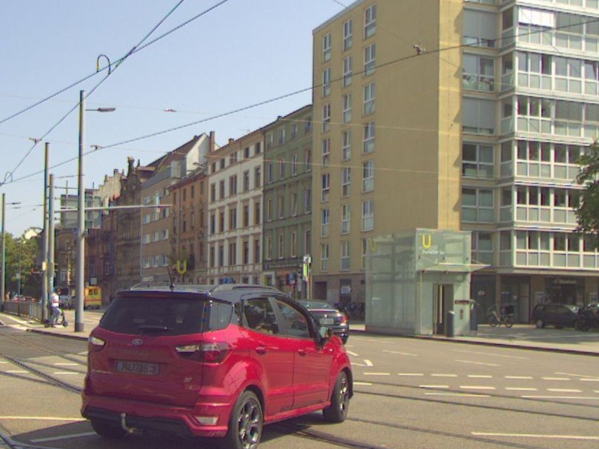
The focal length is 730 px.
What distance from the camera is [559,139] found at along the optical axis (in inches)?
2054

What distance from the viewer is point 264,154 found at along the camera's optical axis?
70321 millimetres

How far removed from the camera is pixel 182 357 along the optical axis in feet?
20.4

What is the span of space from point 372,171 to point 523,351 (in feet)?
113

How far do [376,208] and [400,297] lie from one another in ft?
72.8

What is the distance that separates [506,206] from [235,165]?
32.5m

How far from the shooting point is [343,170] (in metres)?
58.1

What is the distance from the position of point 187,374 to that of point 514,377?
30.7ft

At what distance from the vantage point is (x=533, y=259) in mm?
50451

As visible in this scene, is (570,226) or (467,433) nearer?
(467,433)

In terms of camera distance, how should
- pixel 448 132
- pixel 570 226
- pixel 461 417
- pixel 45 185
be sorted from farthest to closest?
1. pixel 448 132
2. pixel 570 226
3. pixel 45 185
4. pixel 461 417

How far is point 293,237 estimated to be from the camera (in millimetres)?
64446

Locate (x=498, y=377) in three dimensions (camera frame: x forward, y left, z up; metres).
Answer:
(14.21, -3.52, -2.69)

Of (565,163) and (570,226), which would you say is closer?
(570,226)

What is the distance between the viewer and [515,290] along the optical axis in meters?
51.7

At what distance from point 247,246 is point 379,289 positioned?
4036 cm

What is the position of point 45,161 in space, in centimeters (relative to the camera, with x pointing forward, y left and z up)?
(3686, 1312, 322)

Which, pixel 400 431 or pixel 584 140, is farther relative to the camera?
pixel 584 140

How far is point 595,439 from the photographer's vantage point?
8512mm

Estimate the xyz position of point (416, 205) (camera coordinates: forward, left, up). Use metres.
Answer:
(50.20, -7.25, 1.10)

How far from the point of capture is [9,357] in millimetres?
15508

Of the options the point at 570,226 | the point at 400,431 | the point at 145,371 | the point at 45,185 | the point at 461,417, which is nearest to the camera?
the point at 145,371

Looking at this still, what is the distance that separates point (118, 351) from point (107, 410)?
1.63 feet
